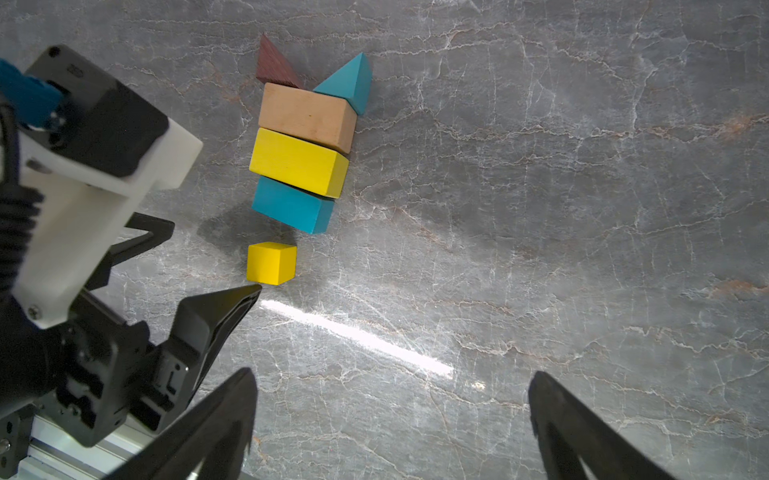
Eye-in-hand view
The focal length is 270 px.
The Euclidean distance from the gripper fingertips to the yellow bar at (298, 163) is 148 millimeters.
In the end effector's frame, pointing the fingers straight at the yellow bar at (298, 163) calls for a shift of 65 millimeters left and 45 millimeters up.
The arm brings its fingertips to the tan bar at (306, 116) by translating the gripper 59 millimeters left, 72 millimeters up and 138 millimeters forward.
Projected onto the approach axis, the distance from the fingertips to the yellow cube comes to 106 millimeters.
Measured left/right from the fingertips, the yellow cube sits 90 millimeters left.
